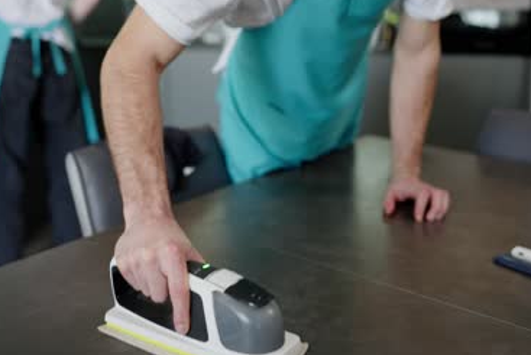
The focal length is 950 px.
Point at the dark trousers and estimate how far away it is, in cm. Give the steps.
Location: (15, 147)
Edge pixels: (12, 260), (47, 45)
Size in the image = sqrt((47 - 12)^2 + (260 - 45)^2) = 218 px
Actual size ≈ 69.8 cm
Depth = focal length * actual size / size in the image = 950 * 69.8 / 218 = 304.2 cm
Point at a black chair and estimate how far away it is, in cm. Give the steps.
Location: (107, 191)
Edge pixels: (73, 194), (224, 163)
Size in the image = sqrt((224 - 73)^2 + (194 - 163)^2) = 154 px
Actual size ≈ 31.5 cm
Depth = focal length * actual size / size in the image = 950 * 31.5 / 154 = 194.3 cm
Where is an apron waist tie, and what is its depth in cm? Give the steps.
Location: (38, 52)
Edge pixels: (29, 28), (60, 74)
Size in the image = sqrt((60 - 29)^2 + (74 - 28)^2) = 55 px
Actual size ≈ 17.2 cm
Depth = focal length * actual size / size in the image = 950 * 17.2 / 55 = 297.1 cm
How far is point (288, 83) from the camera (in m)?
2.118
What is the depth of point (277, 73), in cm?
211.0
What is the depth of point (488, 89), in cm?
366.5
